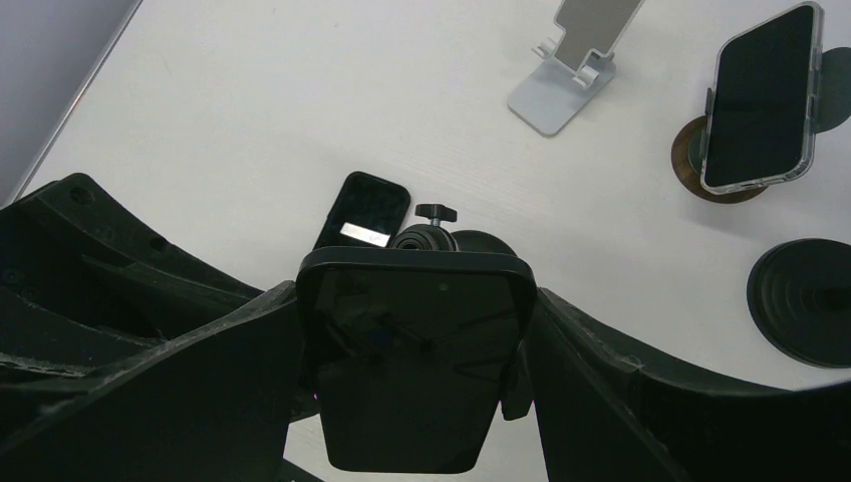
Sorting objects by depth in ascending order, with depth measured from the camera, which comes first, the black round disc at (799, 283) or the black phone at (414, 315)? the black phone
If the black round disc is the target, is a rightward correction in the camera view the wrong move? no
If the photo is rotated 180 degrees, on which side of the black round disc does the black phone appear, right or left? right
